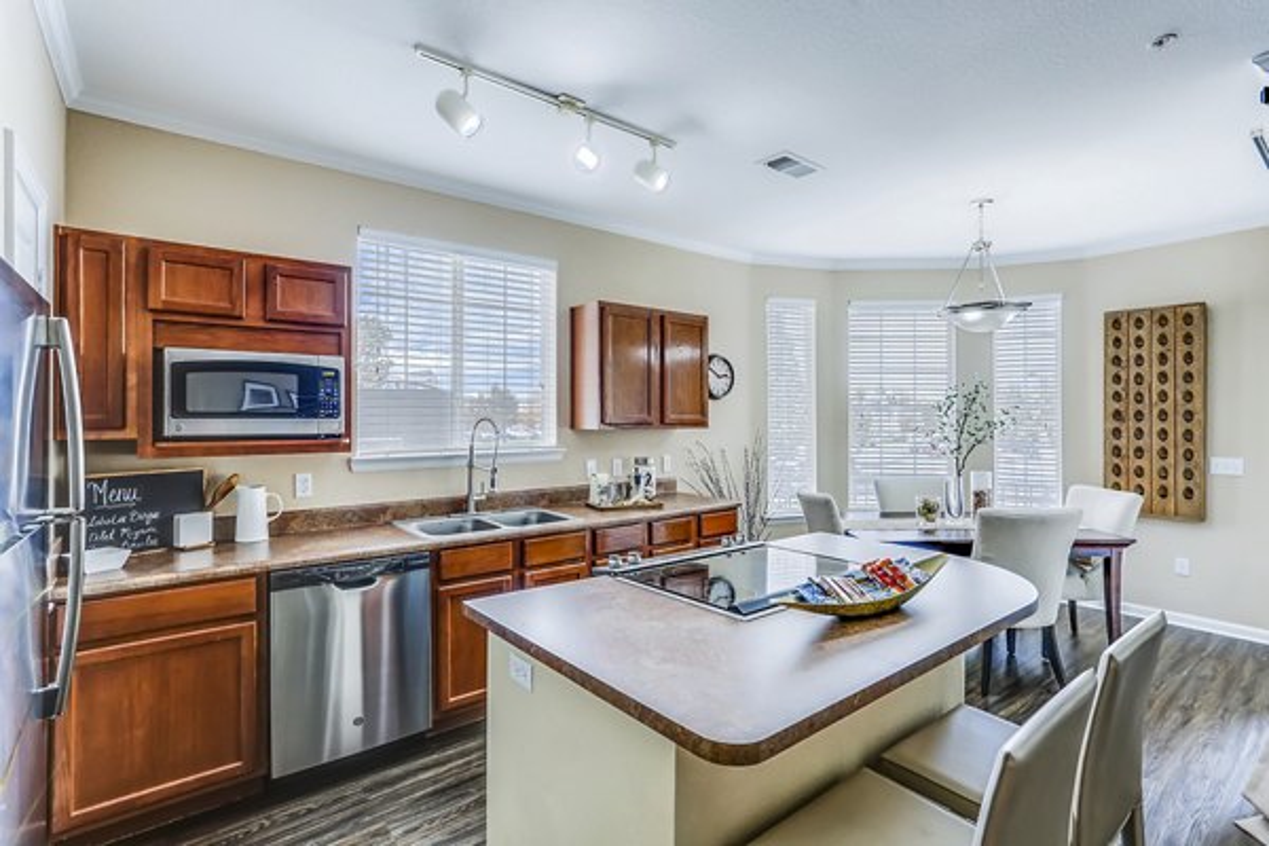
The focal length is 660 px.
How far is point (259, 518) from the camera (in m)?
2.83
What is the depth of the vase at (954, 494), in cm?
424.2
